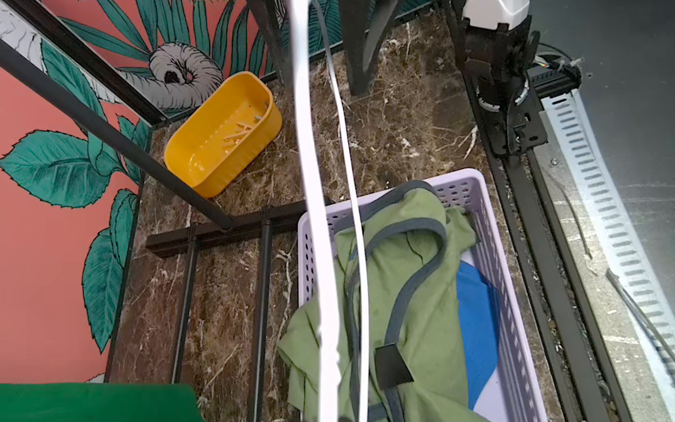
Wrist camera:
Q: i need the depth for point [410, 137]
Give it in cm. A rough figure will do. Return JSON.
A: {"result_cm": 66}
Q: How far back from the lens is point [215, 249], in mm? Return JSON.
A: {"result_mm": 727}
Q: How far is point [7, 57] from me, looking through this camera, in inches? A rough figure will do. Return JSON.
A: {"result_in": 15}
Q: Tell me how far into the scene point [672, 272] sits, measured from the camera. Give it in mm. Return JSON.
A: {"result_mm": 454}
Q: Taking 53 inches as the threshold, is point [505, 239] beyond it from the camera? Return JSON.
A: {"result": false}
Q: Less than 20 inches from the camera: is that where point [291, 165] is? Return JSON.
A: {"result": false}
